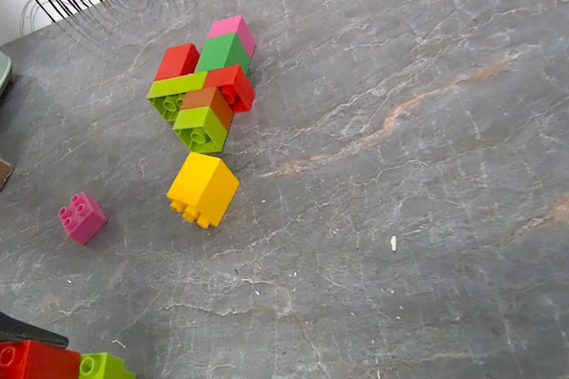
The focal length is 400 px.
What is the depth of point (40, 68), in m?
0.592
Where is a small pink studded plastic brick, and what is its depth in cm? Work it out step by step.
Pixel: (81, 219)
Endpoints: (67, 233), (96, 202)
Size in pixels = √((96 - 67)² + (233 - 202)²) = 42 px
Actual size ≈ 3.6 cm
Depth = focal length × actual size / size in pixels = 400 × 3.6 / 42 = 34.3 cm
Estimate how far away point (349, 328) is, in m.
0.226
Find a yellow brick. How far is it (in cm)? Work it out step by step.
Pixel: (203, 187)
Endpoints: (187, 220), (219, 159)
Size in pixels = √((219 - 187)² + (220 - 159)²) = 69 px
Actual size ≈ 4.7 cm
Depth = focal length × actual size / size in pixels = 400 × 4.7 / 69 = 27.2 cm
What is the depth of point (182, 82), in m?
0.350
